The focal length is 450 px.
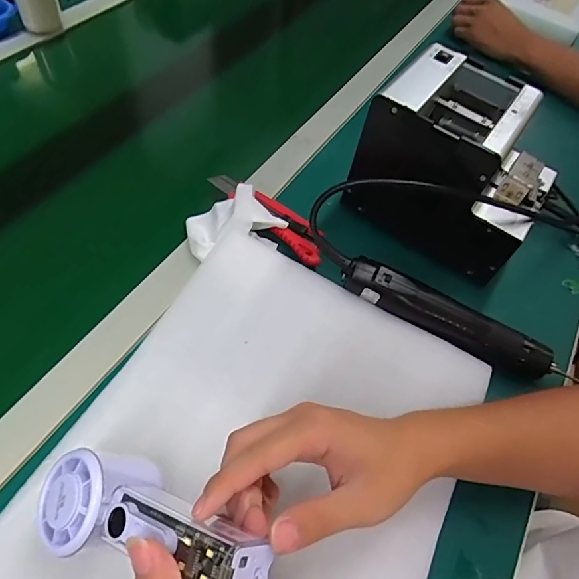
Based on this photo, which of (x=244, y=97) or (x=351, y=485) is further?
(x=244, y=97)

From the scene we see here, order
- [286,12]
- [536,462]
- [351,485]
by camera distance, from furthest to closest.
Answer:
[286,12] → [536,462] → [351,485]

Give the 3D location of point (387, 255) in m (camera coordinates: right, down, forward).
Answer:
(0.113, -0.039, 0.519)

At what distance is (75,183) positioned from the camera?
1.461 metres

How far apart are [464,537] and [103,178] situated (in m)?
1.435

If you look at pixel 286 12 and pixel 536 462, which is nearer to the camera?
pixel 536 462

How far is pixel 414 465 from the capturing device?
0.270 meters

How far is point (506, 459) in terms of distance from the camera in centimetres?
32.6

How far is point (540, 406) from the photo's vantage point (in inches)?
13.28

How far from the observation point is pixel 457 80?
46.8 centimetres

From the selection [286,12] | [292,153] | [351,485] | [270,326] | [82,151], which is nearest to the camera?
[351,485]

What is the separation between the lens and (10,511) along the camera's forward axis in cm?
31.5

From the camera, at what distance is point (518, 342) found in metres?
0.411

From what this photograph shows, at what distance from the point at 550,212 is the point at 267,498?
0.466 meters

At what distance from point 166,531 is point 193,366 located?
0.527ft

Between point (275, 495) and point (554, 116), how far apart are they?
25.12 inches

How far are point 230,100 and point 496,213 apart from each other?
1.439m

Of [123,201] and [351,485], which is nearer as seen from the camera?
[351,485]

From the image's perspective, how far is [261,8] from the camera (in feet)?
4.179

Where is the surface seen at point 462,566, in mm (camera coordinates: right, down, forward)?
(127, 204, 332)

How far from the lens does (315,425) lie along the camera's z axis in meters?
0.260

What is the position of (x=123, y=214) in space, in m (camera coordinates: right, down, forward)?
(-0.550, -0.248, 1.497)

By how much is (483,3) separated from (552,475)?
2.377 ft
